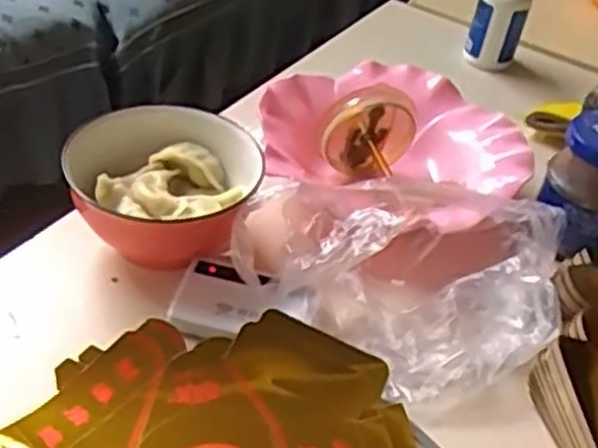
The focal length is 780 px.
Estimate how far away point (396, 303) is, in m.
0.514
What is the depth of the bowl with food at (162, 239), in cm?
57.1
